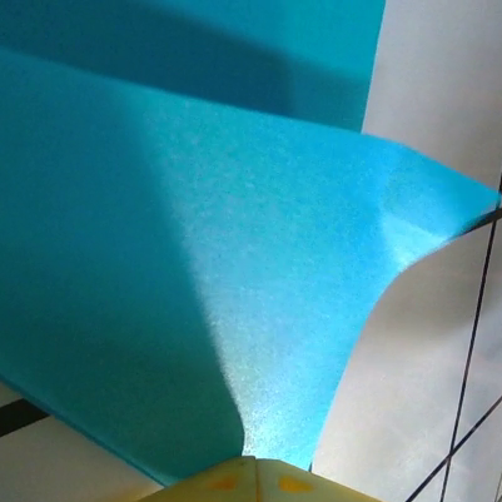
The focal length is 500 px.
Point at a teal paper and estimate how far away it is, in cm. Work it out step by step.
Pixel: (168, 263)
Edge pixels: (87, 434), (172, 94)
Size in pixels = √((172 - 87)² + (434 - 94)²) = 350 px
Real size ≈ 4.6 cm
Distance = focal length × real size / size in pixels = 500 × 4.6 / 350 = 6.6 cm
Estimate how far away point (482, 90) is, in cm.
13.3
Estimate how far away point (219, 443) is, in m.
0.086
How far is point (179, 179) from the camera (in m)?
0.066
